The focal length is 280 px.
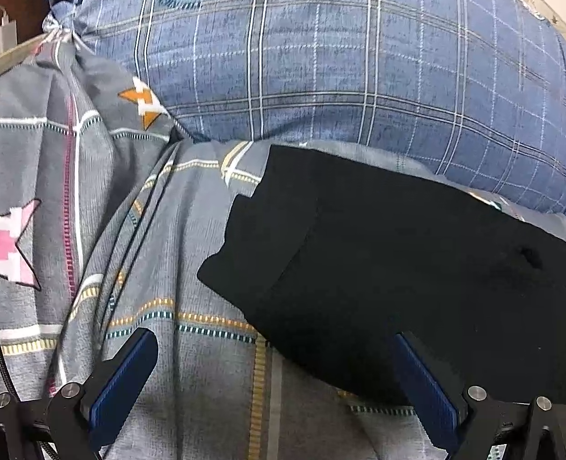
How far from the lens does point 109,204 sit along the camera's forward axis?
0.697 feet

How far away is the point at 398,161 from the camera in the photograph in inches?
14.87

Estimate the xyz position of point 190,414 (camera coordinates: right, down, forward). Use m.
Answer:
(-0.053, 0.105, 0.129)

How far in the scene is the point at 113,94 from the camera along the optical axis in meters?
0.272

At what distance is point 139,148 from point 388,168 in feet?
1.046

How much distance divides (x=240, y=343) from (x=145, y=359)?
0.082 metres

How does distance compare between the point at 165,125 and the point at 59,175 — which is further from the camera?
the point at 165,125

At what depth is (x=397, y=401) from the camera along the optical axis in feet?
0.456

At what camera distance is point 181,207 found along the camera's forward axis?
24.9 cm

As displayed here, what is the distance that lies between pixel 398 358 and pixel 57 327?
0.662 feet

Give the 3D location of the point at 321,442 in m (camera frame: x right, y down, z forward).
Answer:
(0.024, 0.120, 0.125)

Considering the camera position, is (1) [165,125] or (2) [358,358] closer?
(2) [358,358]

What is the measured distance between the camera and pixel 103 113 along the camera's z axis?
253 mm

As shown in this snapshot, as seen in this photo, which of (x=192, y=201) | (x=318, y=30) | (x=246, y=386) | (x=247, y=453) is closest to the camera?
(x=247, y=453)

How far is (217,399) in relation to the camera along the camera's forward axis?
13.8 centimetres

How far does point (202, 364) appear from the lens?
152 mm

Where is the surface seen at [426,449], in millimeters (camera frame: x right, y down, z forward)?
(94, 135, 118)

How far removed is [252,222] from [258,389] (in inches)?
5.34

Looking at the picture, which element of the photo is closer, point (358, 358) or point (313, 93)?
point (358, 358)

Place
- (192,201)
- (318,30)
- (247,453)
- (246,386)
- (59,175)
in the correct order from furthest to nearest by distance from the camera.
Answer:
(318,30)
(192,201)
(59,175)
(246,386)
(247,453)

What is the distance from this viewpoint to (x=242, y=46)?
0.309m

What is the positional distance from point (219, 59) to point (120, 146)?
0.172 m

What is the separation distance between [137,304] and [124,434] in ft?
0.305
